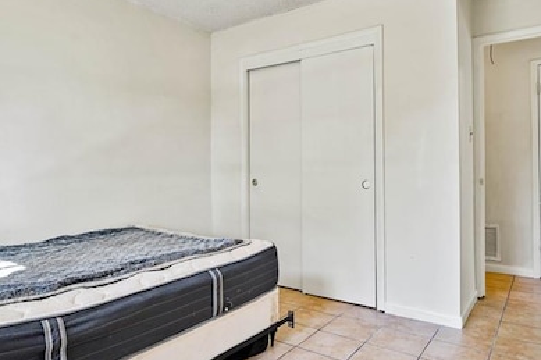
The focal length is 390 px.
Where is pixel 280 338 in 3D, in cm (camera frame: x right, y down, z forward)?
(5, 101, 257)

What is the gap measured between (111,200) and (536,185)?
13.0 ft

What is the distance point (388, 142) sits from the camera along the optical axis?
308 centimetres

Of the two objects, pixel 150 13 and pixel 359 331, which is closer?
pixel 359 331

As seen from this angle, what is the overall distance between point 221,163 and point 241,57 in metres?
1.08

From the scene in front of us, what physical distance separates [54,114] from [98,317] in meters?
1.77

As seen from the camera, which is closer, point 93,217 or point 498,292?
point 93,217

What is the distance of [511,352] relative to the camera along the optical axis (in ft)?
8.22

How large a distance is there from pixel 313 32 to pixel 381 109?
0.92 meters

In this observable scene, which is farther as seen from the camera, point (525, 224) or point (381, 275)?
point (525, 224)

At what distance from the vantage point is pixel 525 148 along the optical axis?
13.8ft

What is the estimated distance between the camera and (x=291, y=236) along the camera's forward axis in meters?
3.69

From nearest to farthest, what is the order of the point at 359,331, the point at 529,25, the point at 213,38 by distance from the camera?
the point at 359,331
the point at 529,25
the point at 213,38

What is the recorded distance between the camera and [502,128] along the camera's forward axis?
14.1ft

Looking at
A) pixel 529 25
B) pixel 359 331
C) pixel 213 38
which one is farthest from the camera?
pixel 213 38

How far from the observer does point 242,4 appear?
3.33 meters

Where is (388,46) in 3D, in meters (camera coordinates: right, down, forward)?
(0.87, -1.01, 3.04)

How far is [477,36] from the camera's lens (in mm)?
3421

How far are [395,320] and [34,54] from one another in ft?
10.3

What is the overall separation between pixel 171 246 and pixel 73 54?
1606 millimetres

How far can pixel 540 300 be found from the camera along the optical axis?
3472 millimetres

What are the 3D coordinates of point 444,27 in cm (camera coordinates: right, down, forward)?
(117, -106, 283)

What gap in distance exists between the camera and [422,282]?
2979mm
